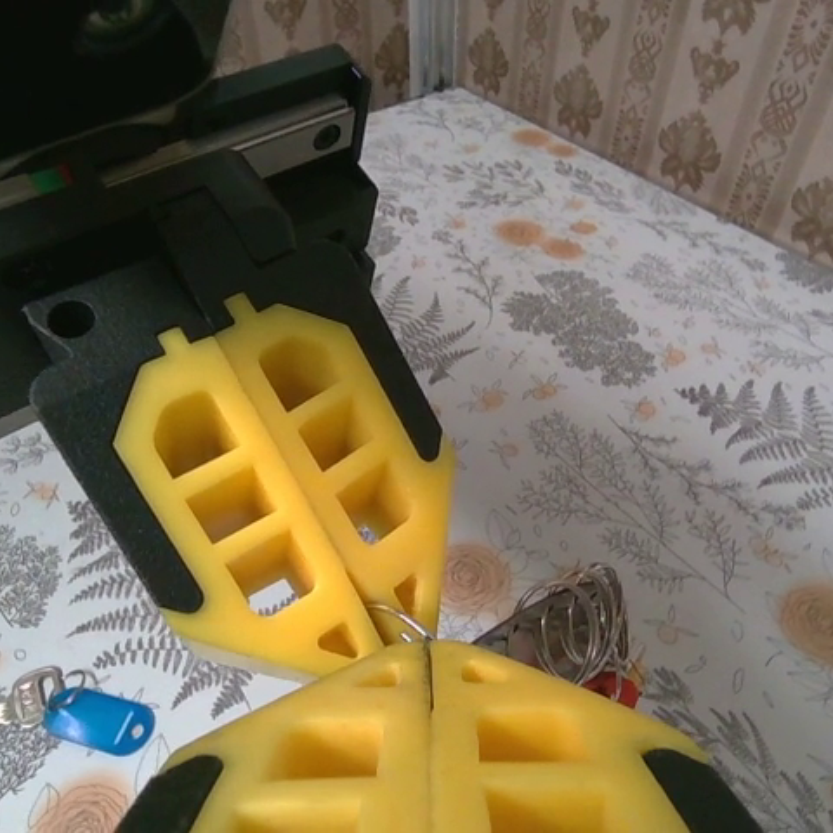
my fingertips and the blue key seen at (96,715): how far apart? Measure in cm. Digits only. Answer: 26.2
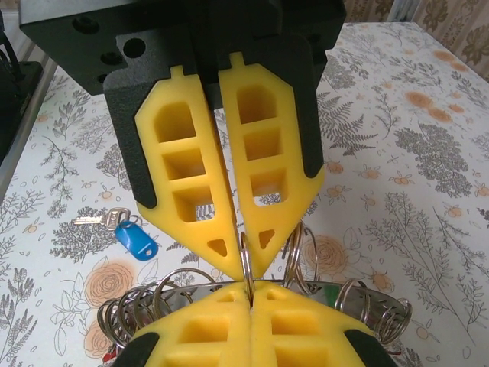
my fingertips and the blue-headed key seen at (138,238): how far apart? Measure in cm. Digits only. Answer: 21.1
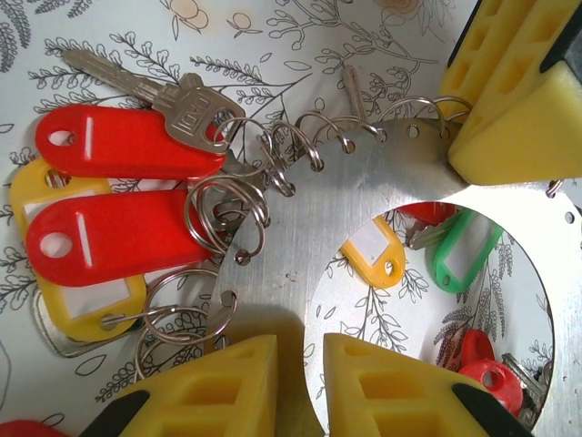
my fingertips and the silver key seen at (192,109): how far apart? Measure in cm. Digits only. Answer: 7.7
